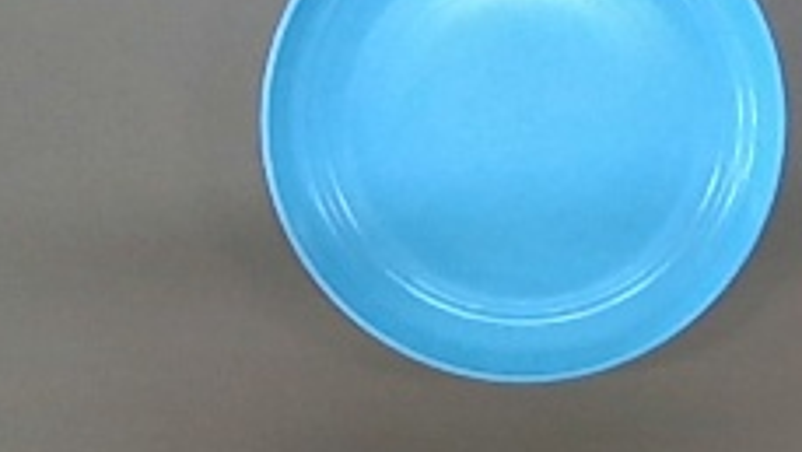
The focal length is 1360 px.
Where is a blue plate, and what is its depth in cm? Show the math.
Location: (520, 96)
Edge pixels: (264, 120), (782, 120)
Apparent size = 782 − 264 = 518 px
Actual size ≈ 19.5 cm
Depth = focal length × actual size ÷ apparent size = 1360 × 19.5 ÷ 518 = 51.2 cm
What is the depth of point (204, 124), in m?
0.532
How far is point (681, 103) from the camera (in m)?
0.528
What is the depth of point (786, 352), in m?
0.563
